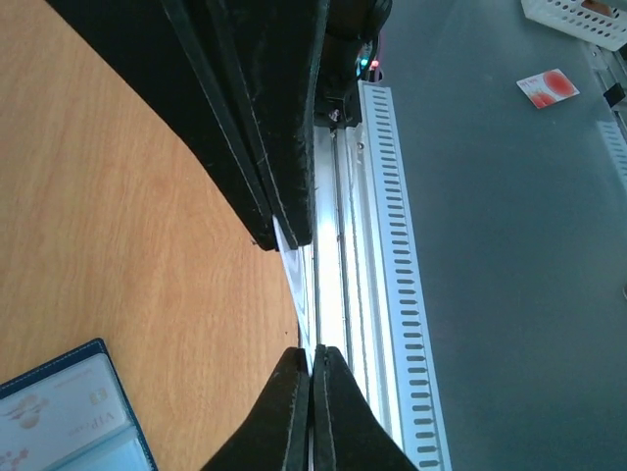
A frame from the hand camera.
Find the distance between point (335, 325) and the camera. (in centimetres) 36.6cm
Camera distance of point (105, 423) in centimetres? 28.9cm
Which is closer to the camera if you compare point (434, 444) and point (488, 205)? Point (434, 444)
distance camera point (539, 272)
(in centimetres) 44.0cm
Can you measure point (539, 272) to point (105, 423) in centimetres? 45.8cm
Is the camera more than 19cm away from point (625, 353)? Write 1 for yes and 0 for no. 1
From where this photo was taken, how far away is point (385, 192) in centimetres? 44.1cm
